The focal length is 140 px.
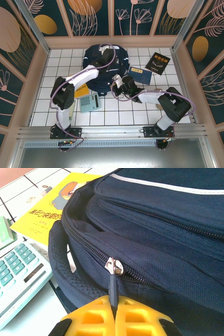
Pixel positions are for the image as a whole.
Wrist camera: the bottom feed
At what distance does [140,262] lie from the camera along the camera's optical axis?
10.0 cm

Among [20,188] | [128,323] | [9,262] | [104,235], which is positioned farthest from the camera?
[20,188]

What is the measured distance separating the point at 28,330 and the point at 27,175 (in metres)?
0.482

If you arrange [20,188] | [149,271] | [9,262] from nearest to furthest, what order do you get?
[149,271] < [9,262] < [20,188]

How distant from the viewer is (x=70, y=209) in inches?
7.04

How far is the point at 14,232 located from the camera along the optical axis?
0.297 m

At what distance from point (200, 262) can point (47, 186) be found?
0.369 meters

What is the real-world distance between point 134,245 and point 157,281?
0.111 ft

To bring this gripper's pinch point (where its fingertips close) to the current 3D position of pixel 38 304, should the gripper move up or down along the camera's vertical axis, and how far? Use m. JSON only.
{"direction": "down", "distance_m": 0.038}

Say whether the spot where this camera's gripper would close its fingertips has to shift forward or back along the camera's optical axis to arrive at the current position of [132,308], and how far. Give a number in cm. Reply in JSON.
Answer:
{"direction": "back", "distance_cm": 2.0}

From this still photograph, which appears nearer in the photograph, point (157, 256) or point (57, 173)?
point (157, 256)

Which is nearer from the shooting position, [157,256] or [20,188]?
[157,256]

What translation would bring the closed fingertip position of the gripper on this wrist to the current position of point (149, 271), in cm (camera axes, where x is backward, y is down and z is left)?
(-0.4, -2.1, -2.5)

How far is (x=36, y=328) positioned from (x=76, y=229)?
5.65 inches

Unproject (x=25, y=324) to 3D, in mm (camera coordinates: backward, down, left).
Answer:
(-186, 96, 118)

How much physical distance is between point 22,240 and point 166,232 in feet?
0.917

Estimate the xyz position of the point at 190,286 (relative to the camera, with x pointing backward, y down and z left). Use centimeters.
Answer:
(-9.0, 2.1, -5.2)

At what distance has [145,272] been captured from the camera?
0.099 metres

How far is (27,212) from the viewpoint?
31.0 centimetres

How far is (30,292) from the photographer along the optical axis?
0.597 ft

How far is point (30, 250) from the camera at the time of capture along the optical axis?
0.759 ft

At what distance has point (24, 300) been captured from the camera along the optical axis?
7.01 inches

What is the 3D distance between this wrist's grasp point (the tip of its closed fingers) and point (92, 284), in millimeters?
43

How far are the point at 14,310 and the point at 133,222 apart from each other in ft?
0.602

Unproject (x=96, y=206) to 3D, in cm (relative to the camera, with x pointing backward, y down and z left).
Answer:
(-18.7, -6.4, 2.0)

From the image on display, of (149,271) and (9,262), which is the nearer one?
(149,271)

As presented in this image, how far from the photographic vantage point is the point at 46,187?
1.112 feet
